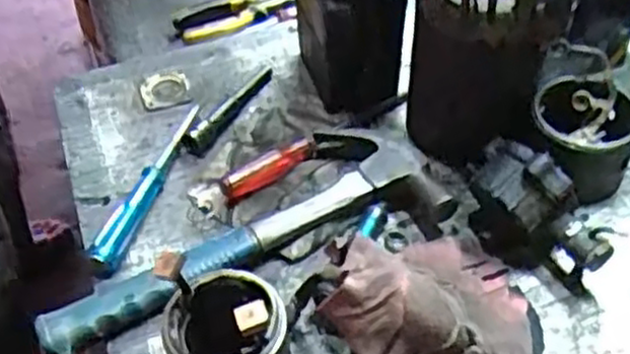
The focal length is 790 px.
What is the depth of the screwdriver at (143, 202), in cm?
67.1
